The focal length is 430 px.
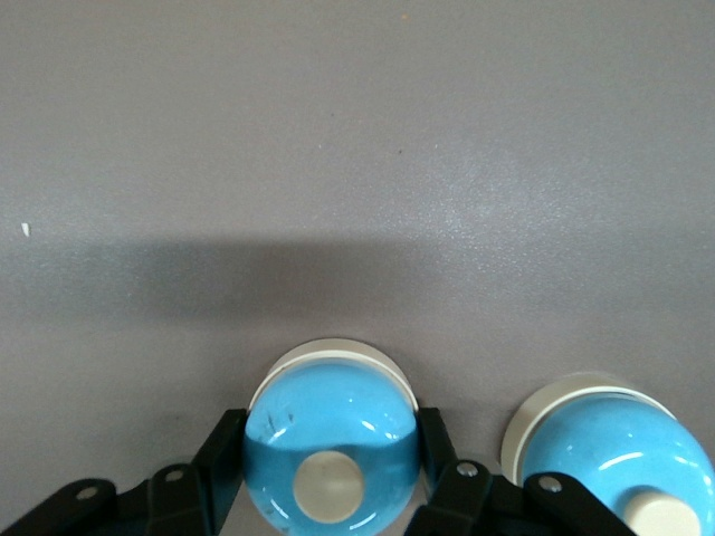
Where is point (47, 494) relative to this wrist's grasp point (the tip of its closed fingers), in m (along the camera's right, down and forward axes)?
(-0.109, 0.026, 0.001)

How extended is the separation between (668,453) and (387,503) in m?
0.085

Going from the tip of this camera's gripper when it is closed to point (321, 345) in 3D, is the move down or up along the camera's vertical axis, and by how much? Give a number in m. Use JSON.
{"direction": "up", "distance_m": 0.033}

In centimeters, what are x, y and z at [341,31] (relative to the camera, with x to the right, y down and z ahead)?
(-0.7, -8.6, 15.5)

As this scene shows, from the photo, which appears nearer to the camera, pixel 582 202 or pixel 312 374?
pixel 312 374

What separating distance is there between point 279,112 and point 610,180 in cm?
12.2

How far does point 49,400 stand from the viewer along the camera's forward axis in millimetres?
163

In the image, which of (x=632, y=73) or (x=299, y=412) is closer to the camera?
(x=299, y=412)

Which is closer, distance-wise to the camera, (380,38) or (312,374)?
(312,374)

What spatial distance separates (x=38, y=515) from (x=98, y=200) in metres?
0.106

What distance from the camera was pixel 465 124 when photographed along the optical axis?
156mm

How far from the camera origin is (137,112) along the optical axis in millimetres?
158

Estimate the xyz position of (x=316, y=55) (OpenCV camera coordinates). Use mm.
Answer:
(-16, -78, 156)

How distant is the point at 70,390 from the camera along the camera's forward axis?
163mm

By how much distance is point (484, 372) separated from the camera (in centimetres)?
15.9

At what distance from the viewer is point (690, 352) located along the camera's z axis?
157 mm

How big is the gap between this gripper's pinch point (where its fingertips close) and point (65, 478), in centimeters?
10.4

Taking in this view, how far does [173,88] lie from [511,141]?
0.125 metres

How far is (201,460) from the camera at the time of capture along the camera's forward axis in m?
0.120

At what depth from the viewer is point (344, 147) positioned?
0.516 feet

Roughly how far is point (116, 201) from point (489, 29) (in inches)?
5.91

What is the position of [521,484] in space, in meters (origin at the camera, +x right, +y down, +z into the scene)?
(0.055, 0.073, 0.146)

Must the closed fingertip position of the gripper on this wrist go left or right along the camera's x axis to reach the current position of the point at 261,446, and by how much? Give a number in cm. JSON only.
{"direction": "left", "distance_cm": 1.9}

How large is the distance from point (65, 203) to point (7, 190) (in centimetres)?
2.2

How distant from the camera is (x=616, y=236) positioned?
0.156 metres
